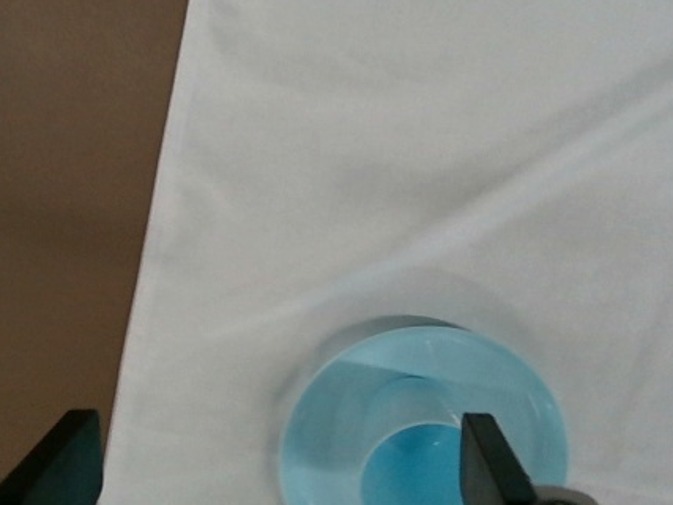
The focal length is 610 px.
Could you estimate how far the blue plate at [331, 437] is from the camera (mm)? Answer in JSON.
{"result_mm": 407}
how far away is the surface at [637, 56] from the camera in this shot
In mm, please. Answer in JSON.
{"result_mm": 364}
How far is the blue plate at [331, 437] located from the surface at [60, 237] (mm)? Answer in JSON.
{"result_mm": 216}
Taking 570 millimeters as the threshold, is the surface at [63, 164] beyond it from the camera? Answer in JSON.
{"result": false}
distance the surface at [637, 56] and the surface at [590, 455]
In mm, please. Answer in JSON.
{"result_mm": 260}
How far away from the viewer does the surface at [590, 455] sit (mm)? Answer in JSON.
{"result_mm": 420}
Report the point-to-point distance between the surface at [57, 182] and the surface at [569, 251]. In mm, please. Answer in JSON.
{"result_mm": 323}
